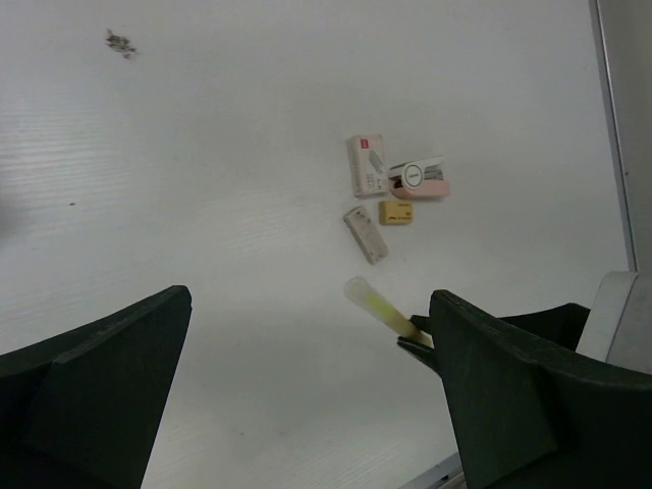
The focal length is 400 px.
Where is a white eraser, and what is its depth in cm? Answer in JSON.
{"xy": [365, 150], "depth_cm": 36.1}
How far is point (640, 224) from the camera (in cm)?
66.5
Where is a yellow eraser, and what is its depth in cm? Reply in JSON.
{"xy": [392, 211], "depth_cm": 37.9}
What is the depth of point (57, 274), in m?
0.267
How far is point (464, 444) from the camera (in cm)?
11.3
